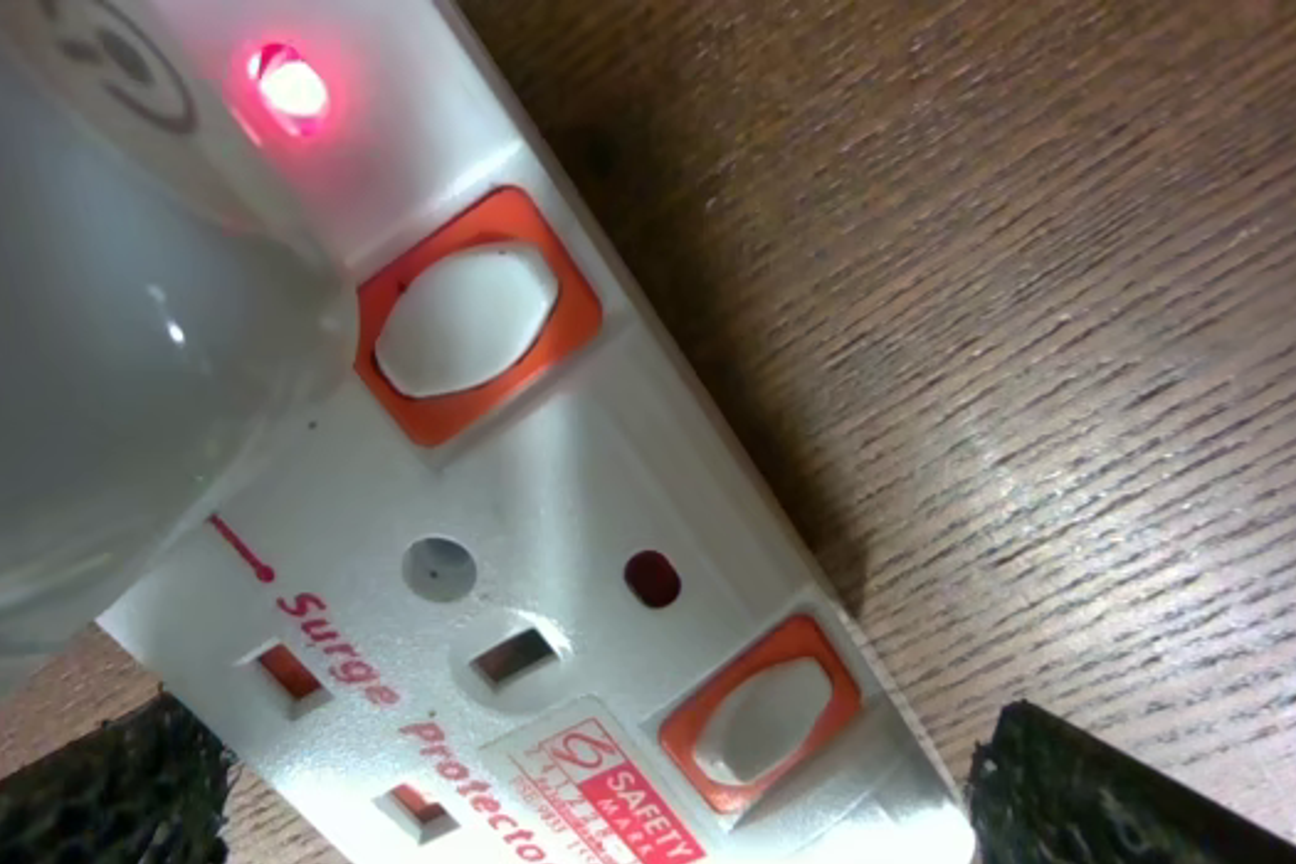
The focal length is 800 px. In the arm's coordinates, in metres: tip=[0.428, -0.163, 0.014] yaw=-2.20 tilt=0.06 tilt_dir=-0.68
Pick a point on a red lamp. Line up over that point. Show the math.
Red lamp: pixel (285, 90)
Going straight down, the gripper lands at: (608, 736)
Offset right in the image ≈ -0.028 m
Offset up in the image ≈ 0.070 m
Image right, in the arm's axes = (cos(yaw), sin(yaw)) = (cos(-2.20), sin(-2.20)) = (-0.589, -0.808)
Image up, in the arm's axes = (-sin(yaw), cos(yaw)) = (0.808, -0.589)
Move = offset right × image right + offset up × image up = -0.028 × (-0.589, -0.808) + 0.070 × (0.808, -0.589) = (0.073, -0.019) m
Goal = tip + move = (0.428, -0.163) + (0.073, -0.019) = (0.501, -0.182) m
Length of the move = √(0.073² + (-0.019)²) = 0.075 m
Already lined up (within 0.02 m)? 0.075 ≥ 0.02, so no
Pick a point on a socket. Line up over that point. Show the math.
Socket: pixel (519, 593)
Going straight down, the gripper lands at: (608, 736)
Offset right in the image ≈ -0.009 m
Offset up in the image ≈ 0.024 m
Image right, in the arm's axes = (cos(yaw), sin(yaw)) = (cos(-2.20), sin(-2.20)) = (-0.589, -0.808)
Image up, in the arm's axes = (-sin(yaw), cos(yaw)) = (0.808, -0.589)
Move = offset right × image right + offset up × image up = -0.009 × (-0.589, -0.808) + 0.024 × (0.808, -0.589) = (0.025, -0.007) m
Goal = tip + move = (0.428, -0.163) + (0.025, -0.007) = (0.453, -0.170) m
Length of the move = √(0.025² + (-0.007)²) = 0.026 m
Already lined up (within 0.02 m)? 0.026 ≥ 0.02, so no
